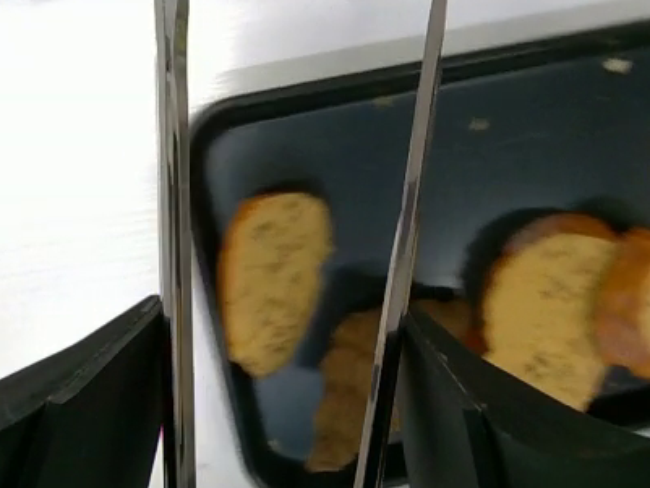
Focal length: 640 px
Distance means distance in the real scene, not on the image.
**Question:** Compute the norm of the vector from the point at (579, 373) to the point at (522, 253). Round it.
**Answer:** 8 centimeters.

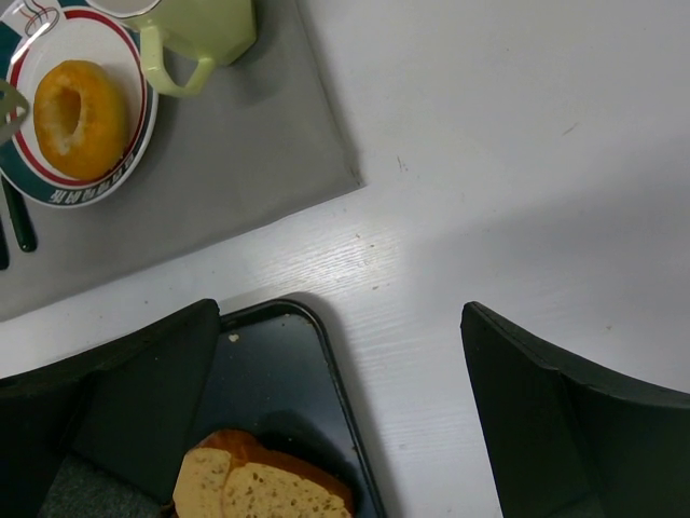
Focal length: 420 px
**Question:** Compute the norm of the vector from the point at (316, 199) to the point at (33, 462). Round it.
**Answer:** 29 centimeters.

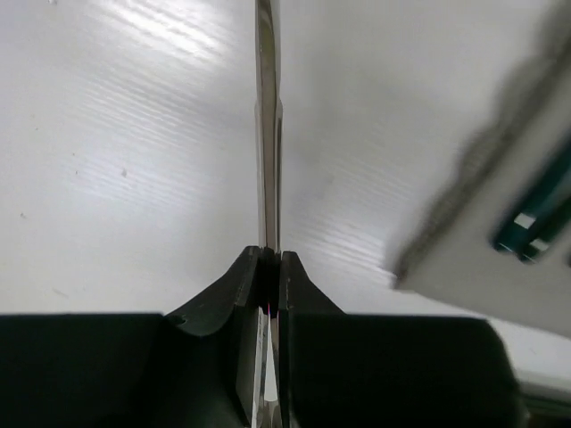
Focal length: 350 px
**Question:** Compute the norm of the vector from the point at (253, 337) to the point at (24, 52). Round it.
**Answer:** 16 centimeters.

